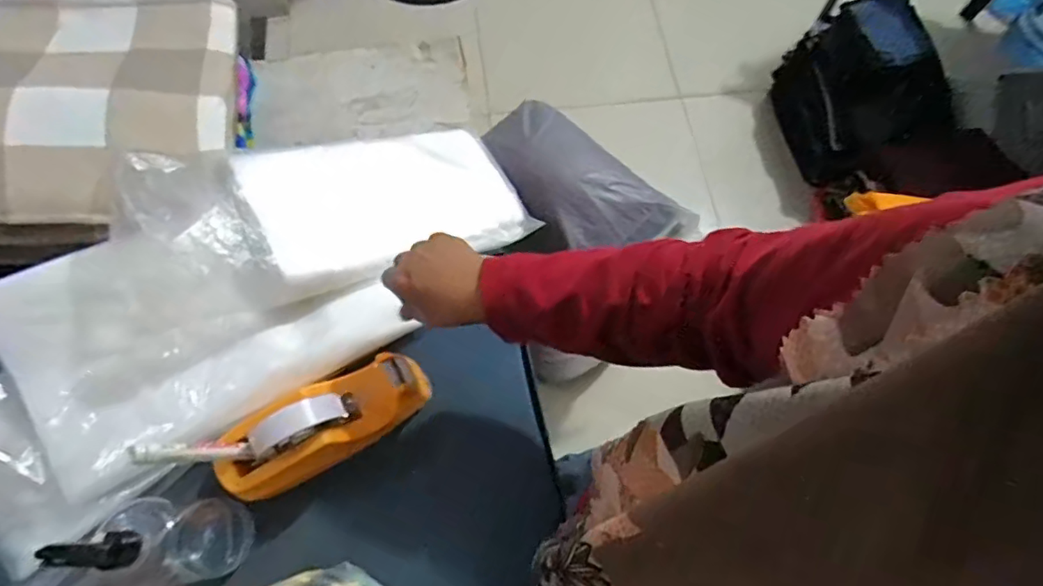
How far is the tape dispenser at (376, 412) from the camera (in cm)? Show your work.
Edge pixels: (217, 481), (421, 369)
Real span across the view: about 21.9 cm
Apparent span = sqrt((421 - 217)^2 + (481 - 369)^2) = 233 px
Focal length: about 560 px
Depth = focal length * real span / apparent span = 560 * 21.9 / 233 = 52.6 cm
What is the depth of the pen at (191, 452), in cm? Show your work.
Edge pixels: (130, 454), (251, 451)
Real span across the view: about 10.3 cm
Apparent span = sqrt((251 - 130)^2 + (454 - 451)^2) = 121 px
Depth = focal length * real span / apparent span = 560 * 10.3 / 121 = 47.7 cm
